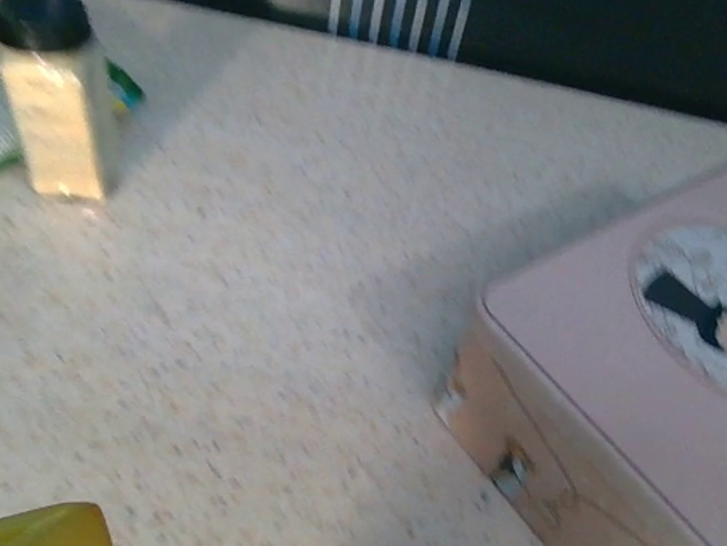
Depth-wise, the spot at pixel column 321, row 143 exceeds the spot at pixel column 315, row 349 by 0.121 m.
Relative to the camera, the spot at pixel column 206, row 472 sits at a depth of 0.279 m.
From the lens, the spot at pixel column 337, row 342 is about 0.339 m away.
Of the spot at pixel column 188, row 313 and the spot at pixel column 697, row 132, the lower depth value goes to the spot at pixel column 188, row 313.
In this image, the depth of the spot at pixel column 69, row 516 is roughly 0.086 m.
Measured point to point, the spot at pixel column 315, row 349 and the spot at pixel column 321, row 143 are 0.179 m apart.
